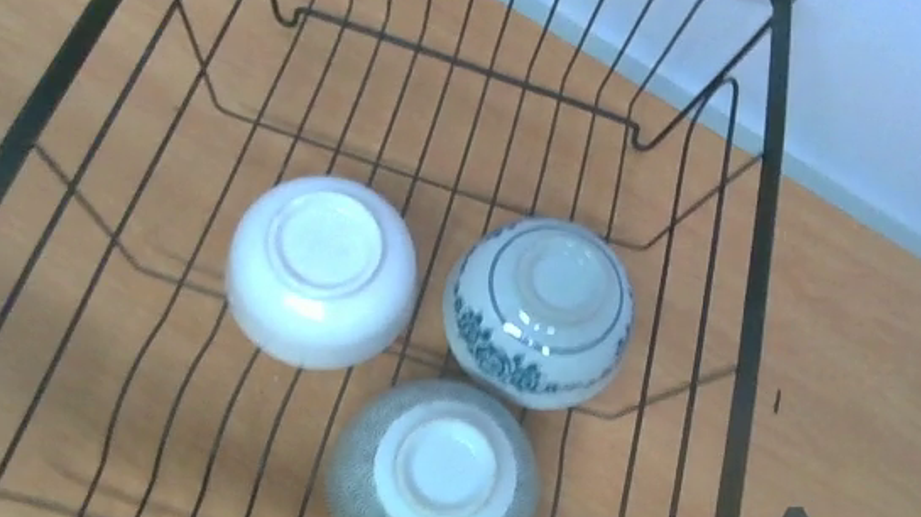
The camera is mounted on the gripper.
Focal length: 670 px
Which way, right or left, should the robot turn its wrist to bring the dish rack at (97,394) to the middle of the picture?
Left

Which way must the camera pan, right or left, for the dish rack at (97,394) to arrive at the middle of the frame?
Left

